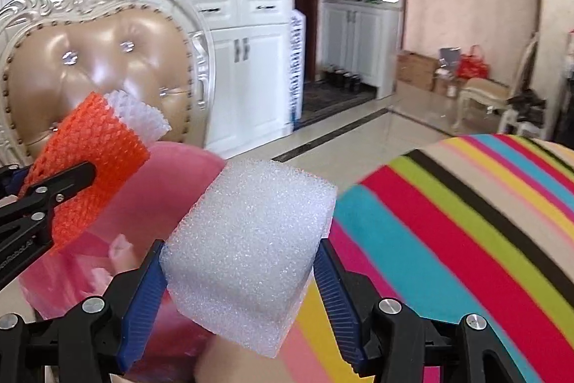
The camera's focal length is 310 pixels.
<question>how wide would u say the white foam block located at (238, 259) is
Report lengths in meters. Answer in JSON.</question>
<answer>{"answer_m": 0.05}</answer>
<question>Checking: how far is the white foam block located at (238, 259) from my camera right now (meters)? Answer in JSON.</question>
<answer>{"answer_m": 0.10}</answer>
